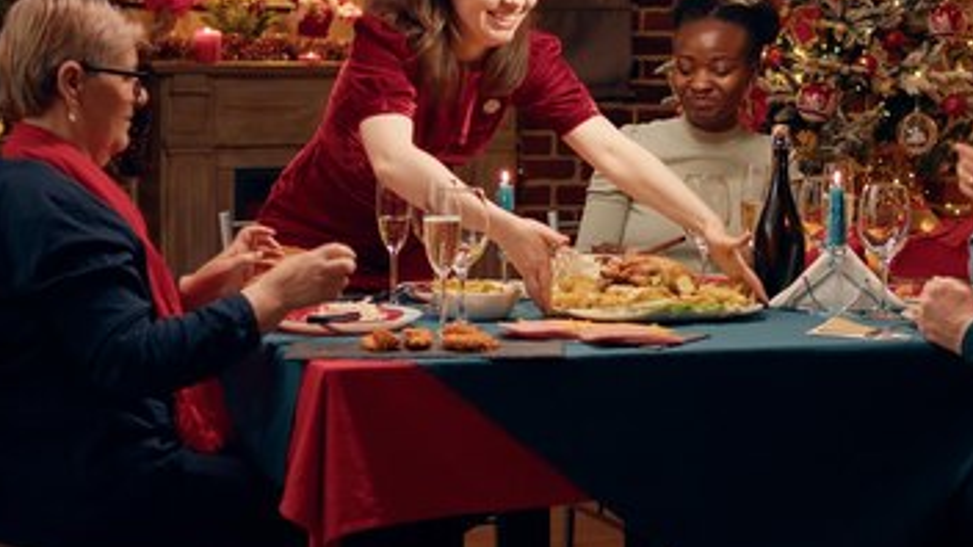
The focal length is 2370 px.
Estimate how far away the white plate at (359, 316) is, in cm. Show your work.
Edges: (281, 322), (421, 313)
Real size ≈ 23.0 cm
Size in the image = √((421 − 281)² + (322 − 313)²) = 140 px
Depth = focal length × real size ÷ size in the image = 2370 × 23.0 ÷ 140 = 389.4 cm
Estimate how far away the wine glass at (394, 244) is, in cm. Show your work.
Edges: (391, 190), (391, 298)
Real size ≈ 17.2 cm
Size in the image = 298 − 190 = 108 px
Depth = focal length × real size ÷ size in the image = 2370 × 17.2 ÷ 108 = 377.4 cm
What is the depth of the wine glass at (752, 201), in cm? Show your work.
Edges: (768, 164), (747, 237)
Real size ≈ 17.2 cm
Size in the image = √((768 − 747)² + (237 − 164)²) = 76 px
Depth = focal length × real size ÷ size in the image = 2370 × 17.2 ÷ 76 = 536.4 cm
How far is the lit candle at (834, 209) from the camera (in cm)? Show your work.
Edges: (837, 169), (835, 248)
Real size ≈ 13.8 cm
Size in the image = √((837 − 835)² + (248 − 169)²) = 79 px
Depth = focal length × real size ÷ size in the image = 2370 × 13.8 ÷ 79 = 414.0 cm
